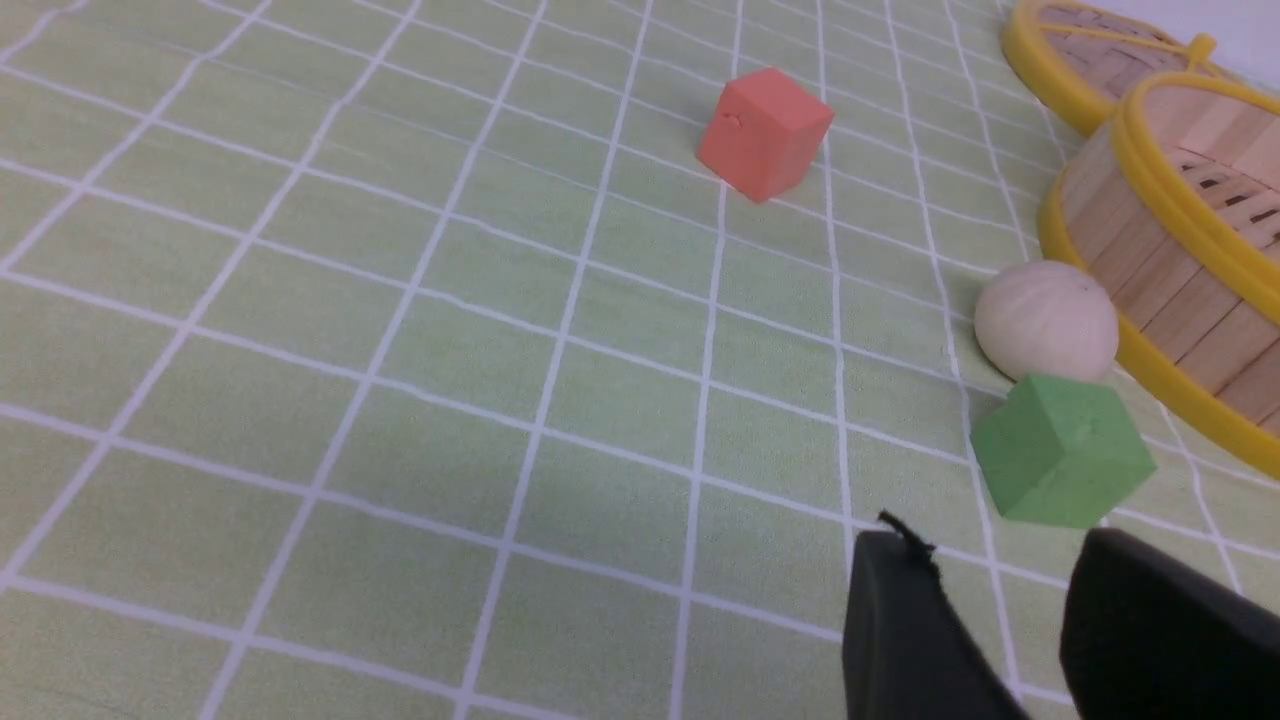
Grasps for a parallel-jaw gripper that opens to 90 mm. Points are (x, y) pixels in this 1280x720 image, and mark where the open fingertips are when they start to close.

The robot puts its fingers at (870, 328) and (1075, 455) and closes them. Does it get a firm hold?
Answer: No

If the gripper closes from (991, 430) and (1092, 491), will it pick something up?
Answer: No

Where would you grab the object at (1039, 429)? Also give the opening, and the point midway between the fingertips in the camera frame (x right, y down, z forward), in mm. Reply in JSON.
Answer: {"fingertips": [[1007, 381], [1101, 578]], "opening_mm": 79, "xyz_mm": [134, 33, 299]}

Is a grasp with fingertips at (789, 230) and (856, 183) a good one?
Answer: No

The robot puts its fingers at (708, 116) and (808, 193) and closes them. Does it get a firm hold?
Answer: Yes

